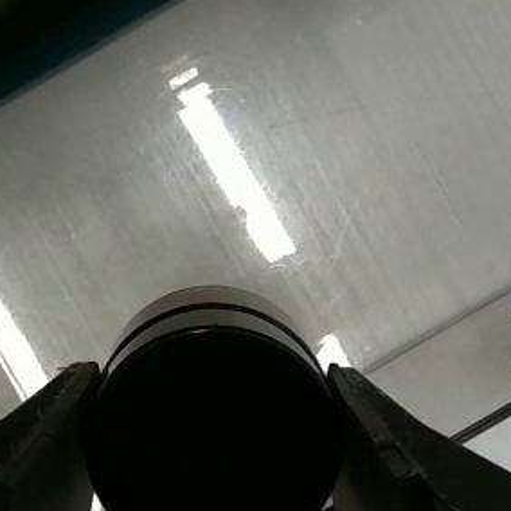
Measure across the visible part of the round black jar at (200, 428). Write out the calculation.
True span ≈ 4.2 cm
Opposite edges: (88, 466), (325, 387)
Span in the image = √((325 - 88)² + (466 - 387)²) = 250 px
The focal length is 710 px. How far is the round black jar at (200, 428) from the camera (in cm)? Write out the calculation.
Depth = focal length × true span / span in the image = 710 × 4.2 / 250 = 11.9 cm
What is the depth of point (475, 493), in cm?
7.9
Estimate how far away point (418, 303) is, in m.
0.21
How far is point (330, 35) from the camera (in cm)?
21.1
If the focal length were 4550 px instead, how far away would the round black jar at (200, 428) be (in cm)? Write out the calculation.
Depth = focal length × true span / span in the image = 4550 × 4.2 / 250 = 76.4 cm
